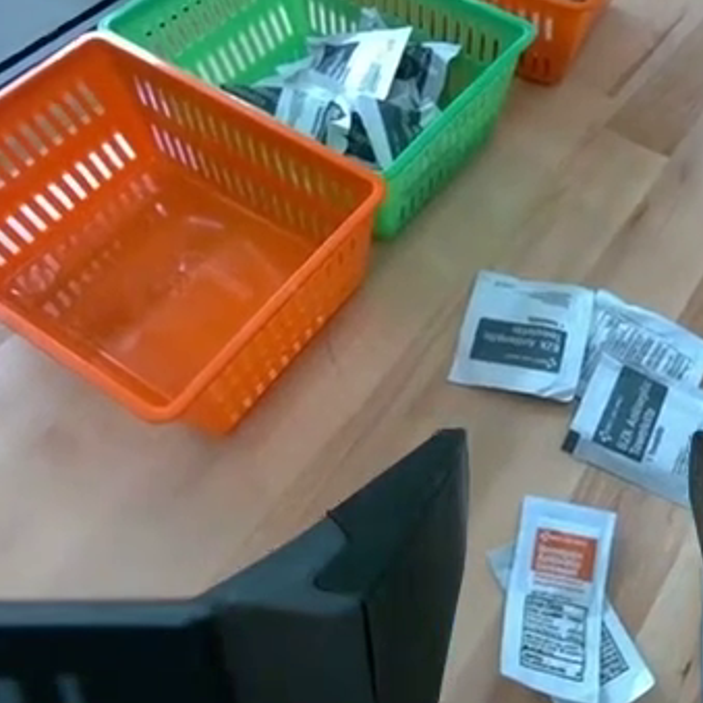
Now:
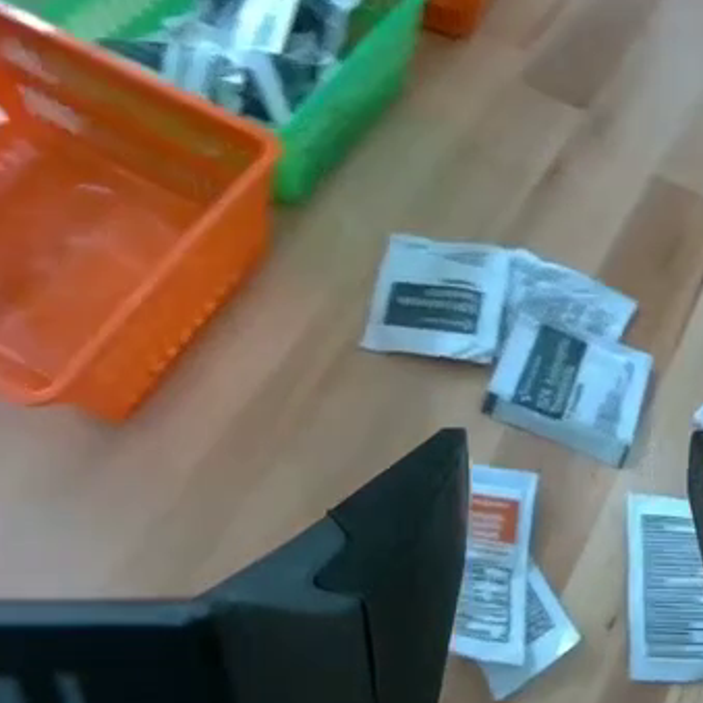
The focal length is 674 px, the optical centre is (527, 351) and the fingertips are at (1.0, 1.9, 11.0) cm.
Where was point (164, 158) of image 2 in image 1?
[274, 195]
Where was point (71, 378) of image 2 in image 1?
[190, 398]
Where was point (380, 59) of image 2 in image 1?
[478, 107]
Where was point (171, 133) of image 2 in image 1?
[282, 172]
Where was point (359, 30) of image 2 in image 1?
[459, 78]
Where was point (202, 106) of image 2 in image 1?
[314, 149]
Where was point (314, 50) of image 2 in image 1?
[414, 96]
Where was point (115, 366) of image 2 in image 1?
[225, 387]
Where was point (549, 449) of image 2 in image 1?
[627, 490]
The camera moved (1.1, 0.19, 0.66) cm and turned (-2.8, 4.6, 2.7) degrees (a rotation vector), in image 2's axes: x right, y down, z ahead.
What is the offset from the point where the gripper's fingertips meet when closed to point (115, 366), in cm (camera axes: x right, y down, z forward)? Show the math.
In image 1: (225, 387)
Lens distortion: small
Corrected for the turn = (225, 387) rotated by (2.8, -4.6, -2.7) degrees = (160, 371)
Disparity in x = 160 - 115 = 45 px
Pixels from centre = 160 - 527 = -367 px
Depth = (focal length · move right - pixels from centre · move ahead) / disparity = (674 · 1.1 - (-367) · 0.66) / 45 = (741.4 - (-242.22)) / 45 = 983.62 / 45 = 21.9 cm
Right of the camera ≈ -13.6 cm
Down from the camera ≈ 0.5 cm
From the fingertips = (right, down, depth) - fingertips = (-13.6, 0.5, 21.9) - (1.0, 1.9, 11.0) = (-14.6, -1.4, 10.9) cm
Would the fingertips close on that exact spot? no
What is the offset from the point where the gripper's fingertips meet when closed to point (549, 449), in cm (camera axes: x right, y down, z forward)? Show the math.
In image 1: (627, 490)
Lens distortion: small
Corrected for the turn = (627, 490) rotated by (2.8, -4.6, -2.7) degrees = (577, 451)
Disparity in x = 577 - 549 = 28 px
Pixels from centre = 577 - 527 = 50 px
Depth = (focal length · move right - pixels from centre · move ahead) / disparity = (674 · 1.1 - 50 · 0.66) / 28 = (741.4 - 33) / 28 = 708.4 / 28 = 25.3 cm
Right of the camera = (x - centre x) · depth / focal length = (549 - 527) · 25.3 / 674 = 0.8 cm
Down from the camera = (y - centre y) · depth / focal length = (449 - 351) · 25.3 / 674 = 3.7 cm
From the fingertips = (right, down, depth) - fingertips = (0.8, 3.7, 25.3) - (1.0, 1.9, 11.0) = (-0.2, 1.8, 14.3) cm
Would the fingertips close on that exact spot? no
